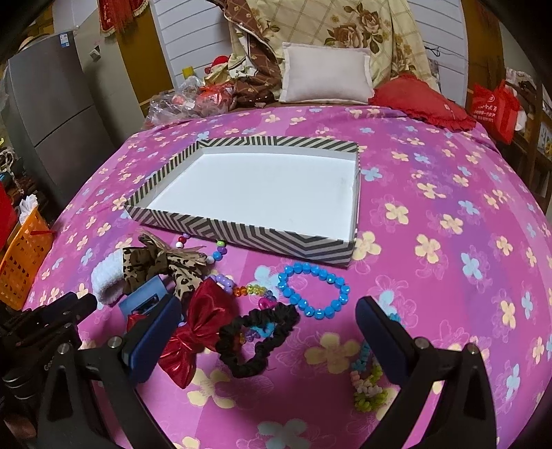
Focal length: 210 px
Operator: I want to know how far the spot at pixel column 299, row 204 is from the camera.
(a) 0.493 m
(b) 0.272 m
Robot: b
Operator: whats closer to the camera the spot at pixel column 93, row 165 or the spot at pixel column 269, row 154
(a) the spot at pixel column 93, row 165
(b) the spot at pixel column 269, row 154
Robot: b
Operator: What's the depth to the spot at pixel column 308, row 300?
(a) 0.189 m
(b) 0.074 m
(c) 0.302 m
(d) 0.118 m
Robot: a
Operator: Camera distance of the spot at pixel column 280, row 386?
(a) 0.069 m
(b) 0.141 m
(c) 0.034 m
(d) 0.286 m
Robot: b
